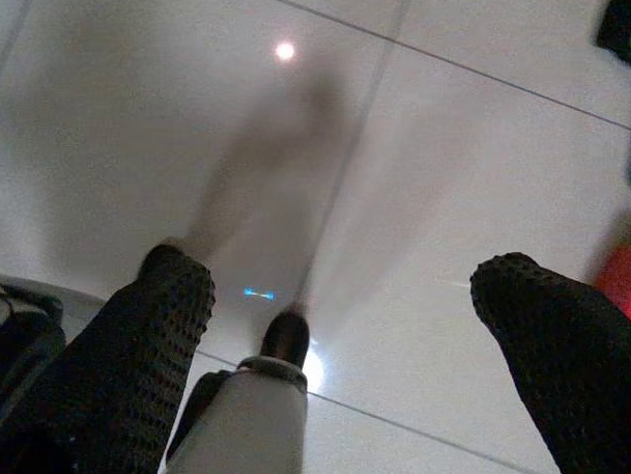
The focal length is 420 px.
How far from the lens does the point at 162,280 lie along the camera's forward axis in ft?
0.28

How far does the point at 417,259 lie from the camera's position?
0.60m

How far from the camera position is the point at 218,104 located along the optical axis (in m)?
0.60

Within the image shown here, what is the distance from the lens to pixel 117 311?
0.245 feet

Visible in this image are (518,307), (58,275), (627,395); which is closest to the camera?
(627,395)

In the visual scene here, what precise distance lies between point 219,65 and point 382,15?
0.25 metres

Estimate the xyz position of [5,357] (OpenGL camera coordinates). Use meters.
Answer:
(-0.232, -0.090, -0.316)

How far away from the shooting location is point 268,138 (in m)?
0.60

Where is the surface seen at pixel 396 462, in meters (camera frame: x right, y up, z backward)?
(0.115, -0.321, -0.600)

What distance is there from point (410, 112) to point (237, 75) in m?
0.26

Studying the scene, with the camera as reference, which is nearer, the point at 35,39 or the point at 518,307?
the point at 518,307

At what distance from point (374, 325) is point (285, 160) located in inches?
10.48

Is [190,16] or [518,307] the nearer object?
[518,307]

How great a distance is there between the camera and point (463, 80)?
60.5 centimetres

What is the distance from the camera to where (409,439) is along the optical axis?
0.60 m

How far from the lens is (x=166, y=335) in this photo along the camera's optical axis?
0.259 feet

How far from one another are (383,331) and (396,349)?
0.101ft

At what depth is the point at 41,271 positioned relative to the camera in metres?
0.59

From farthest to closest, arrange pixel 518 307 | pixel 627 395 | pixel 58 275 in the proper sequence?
pixel 58 275
pixel 518 307
pixel 627 395

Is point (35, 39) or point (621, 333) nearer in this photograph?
point (621, 333)

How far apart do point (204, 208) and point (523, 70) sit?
19.91 inches

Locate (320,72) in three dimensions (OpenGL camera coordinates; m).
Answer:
(0.007, 0.238, -0.602)

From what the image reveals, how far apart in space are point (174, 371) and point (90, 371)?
0.02 meters
